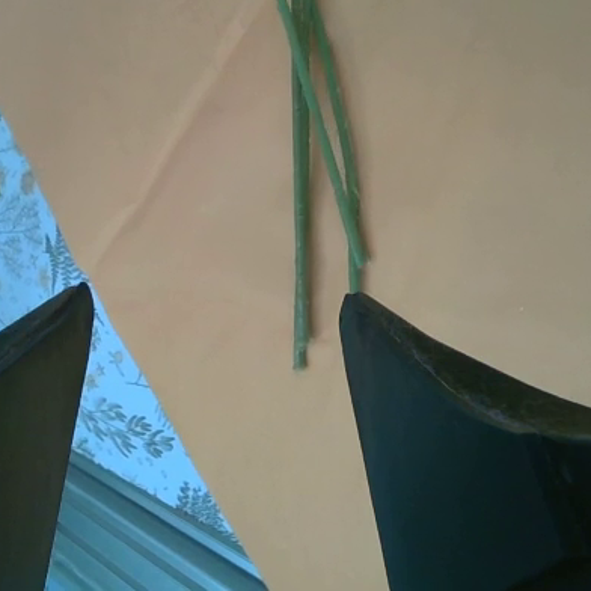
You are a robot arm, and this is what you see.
Question for the scene: gripper goes 0.1 metres ahead in its facing direction — is the paper at x=460, y=94 still beyond it?
Yes
Horizontal alignment with the paper at x=460, y=94 requires moving which way, left or right? Tell me briefly.
Going by the photo, right.
